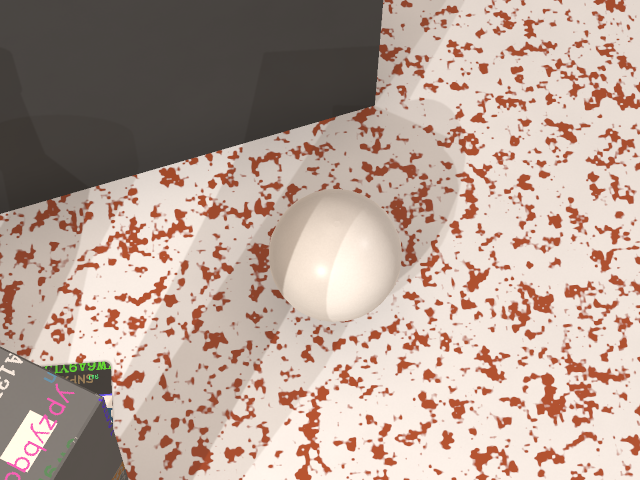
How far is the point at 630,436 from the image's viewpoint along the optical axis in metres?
0.657

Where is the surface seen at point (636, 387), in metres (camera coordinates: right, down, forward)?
(0.136, 0.063, 0.667)

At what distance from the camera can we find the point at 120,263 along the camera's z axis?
27.24 inches

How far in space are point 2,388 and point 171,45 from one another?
0.202m

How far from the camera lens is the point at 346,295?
2.101 feet

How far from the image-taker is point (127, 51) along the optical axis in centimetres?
62.8

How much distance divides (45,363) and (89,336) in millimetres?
22

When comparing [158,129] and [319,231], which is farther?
[158,129]

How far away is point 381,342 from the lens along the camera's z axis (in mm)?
676

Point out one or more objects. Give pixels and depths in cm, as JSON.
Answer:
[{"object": "ball", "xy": [335, 255], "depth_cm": 63.5}]

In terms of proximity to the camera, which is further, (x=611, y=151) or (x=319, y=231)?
(x=611, y=151)

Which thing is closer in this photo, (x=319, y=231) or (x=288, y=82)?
(x=319, y=231)

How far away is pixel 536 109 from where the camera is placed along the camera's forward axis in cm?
73.2

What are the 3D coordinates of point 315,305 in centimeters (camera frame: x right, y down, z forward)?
(-0.2, 2.7, 64.6)

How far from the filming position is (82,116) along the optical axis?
65.7 cm

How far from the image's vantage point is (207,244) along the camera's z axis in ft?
2.286

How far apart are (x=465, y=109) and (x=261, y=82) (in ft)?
0.350

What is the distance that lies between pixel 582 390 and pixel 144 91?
0.742 feet
